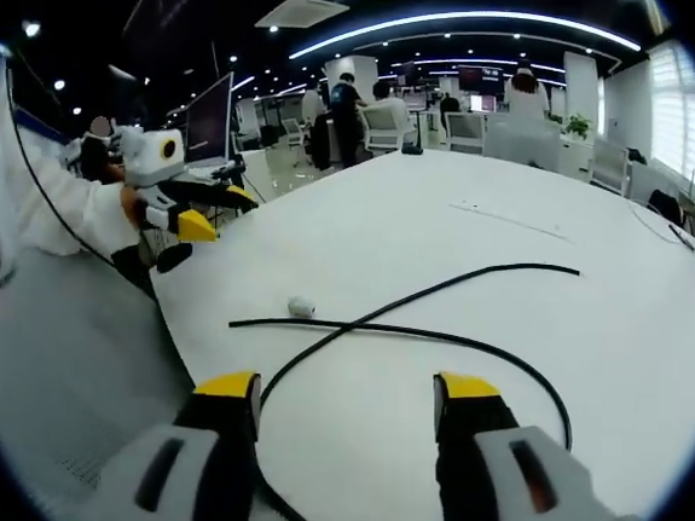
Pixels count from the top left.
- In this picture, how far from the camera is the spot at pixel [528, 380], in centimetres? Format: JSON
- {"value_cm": 18.7}
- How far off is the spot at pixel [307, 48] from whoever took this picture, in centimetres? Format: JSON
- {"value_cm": 416.8}
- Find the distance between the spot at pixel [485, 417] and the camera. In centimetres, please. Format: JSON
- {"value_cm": 6.7}
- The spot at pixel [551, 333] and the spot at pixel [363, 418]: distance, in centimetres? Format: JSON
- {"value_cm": 23.8}
